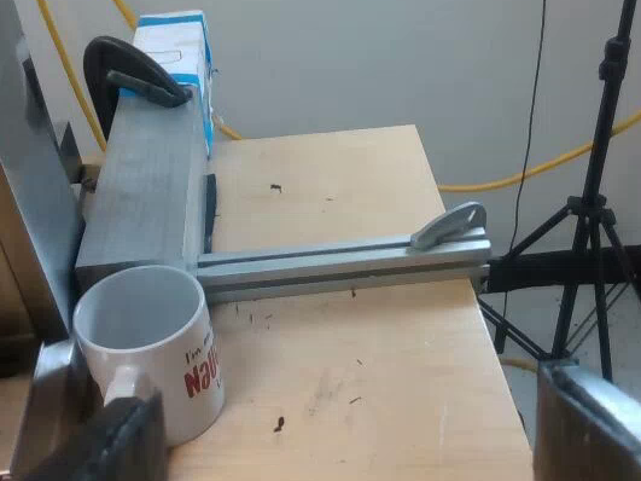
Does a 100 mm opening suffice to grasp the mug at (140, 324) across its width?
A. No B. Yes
B
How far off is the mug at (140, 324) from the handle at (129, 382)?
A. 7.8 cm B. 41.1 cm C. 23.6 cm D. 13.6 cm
A
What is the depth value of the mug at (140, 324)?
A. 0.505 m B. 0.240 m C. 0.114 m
A
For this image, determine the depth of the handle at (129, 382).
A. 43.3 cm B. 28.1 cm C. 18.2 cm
A
